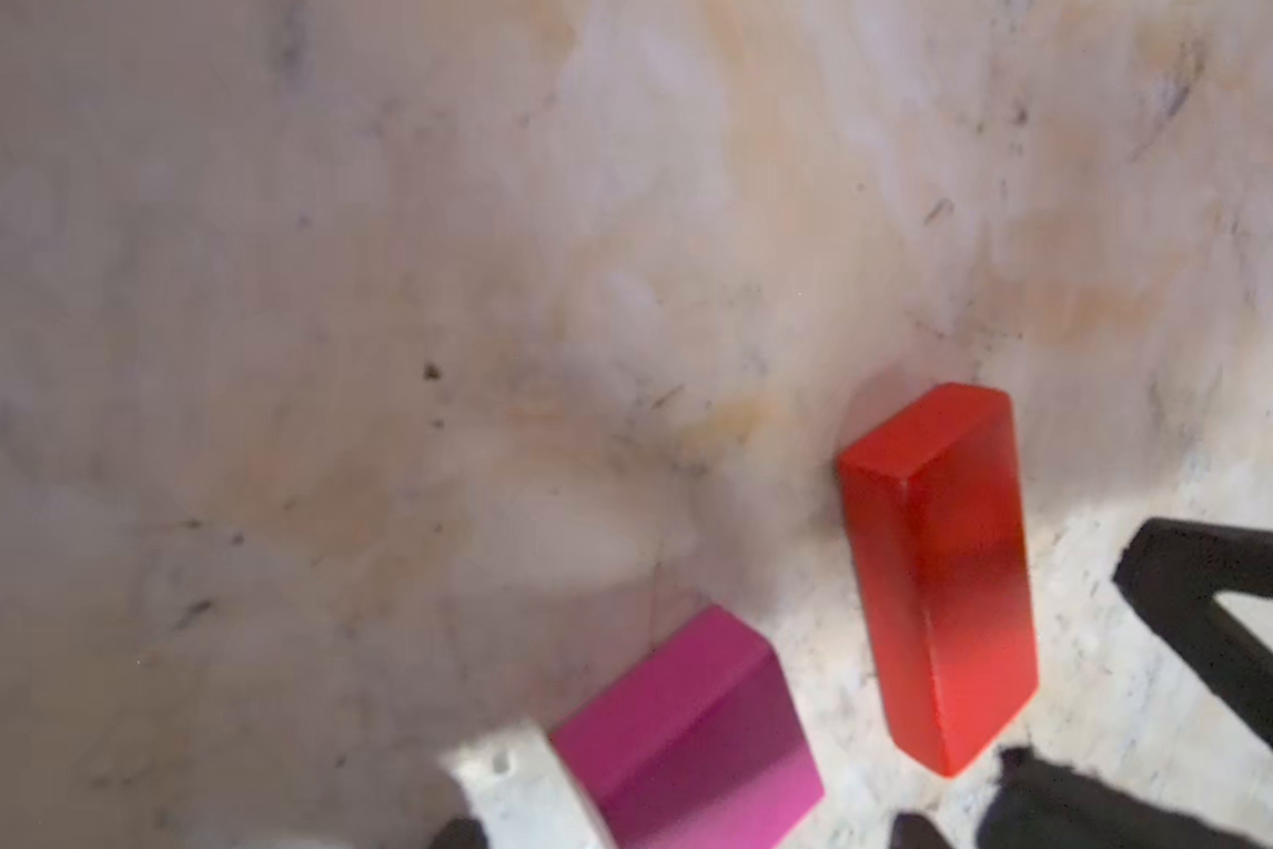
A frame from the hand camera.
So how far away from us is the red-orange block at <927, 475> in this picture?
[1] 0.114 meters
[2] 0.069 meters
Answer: 1
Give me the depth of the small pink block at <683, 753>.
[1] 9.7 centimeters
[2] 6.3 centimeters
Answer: 1
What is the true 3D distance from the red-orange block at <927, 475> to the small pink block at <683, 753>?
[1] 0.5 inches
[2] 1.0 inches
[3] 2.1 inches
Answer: 3
